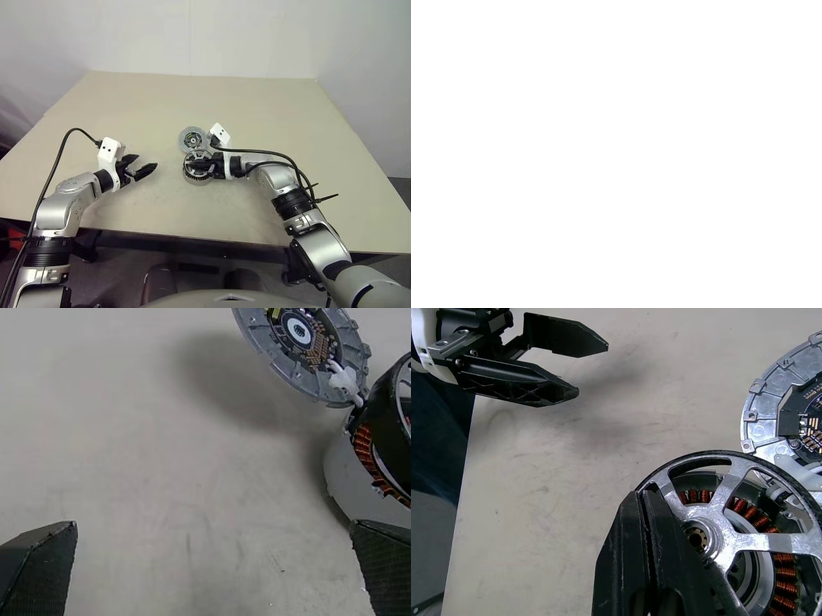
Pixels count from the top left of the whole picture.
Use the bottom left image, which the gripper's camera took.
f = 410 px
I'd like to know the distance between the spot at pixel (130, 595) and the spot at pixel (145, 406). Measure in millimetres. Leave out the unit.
82

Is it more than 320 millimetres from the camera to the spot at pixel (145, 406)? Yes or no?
No.

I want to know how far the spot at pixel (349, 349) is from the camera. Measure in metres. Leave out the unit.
0.185

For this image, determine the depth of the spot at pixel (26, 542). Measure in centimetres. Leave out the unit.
7.7

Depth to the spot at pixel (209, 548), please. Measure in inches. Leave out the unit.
5.4

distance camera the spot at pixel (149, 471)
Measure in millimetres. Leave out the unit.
151

